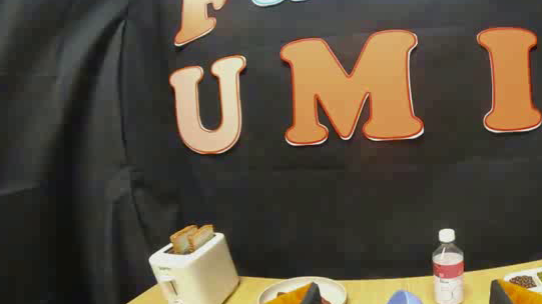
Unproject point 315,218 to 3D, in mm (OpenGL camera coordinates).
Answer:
(108, -198, -836)

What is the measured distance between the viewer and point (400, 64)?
0.715 metres

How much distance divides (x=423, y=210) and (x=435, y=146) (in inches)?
7.24

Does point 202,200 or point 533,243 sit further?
point 202,200

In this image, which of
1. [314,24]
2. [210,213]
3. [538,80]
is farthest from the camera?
[210,213]

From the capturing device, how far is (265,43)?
2.839 ft

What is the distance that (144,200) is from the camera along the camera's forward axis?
3.438ft

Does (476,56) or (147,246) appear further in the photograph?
(147,246)

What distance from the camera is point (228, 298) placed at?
0.710 m

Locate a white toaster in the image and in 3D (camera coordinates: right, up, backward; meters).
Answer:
(193, 271), at (-0.176, -0.265, -0.616)

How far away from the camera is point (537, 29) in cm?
56.2

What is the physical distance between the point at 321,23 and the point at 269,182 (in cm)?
49.7

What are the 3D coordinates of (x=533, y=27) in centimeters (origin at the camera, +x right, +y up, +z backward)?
(61.5, 37.9, -56.6)

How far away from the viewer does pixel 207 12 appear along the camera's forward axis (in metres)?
0.949

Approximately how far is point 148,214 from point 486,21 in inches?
46.91

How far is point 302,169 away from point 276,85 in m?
0.261

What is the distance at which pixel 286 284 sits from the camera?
2.329 ft

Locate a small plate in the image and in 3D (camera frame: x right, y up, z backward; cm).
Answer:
[329,293], at (10.4, -35.8, -65.9)

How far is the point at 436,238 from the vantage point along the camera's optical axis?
0.704 meters

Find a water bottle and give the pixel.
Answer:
(448, 268)
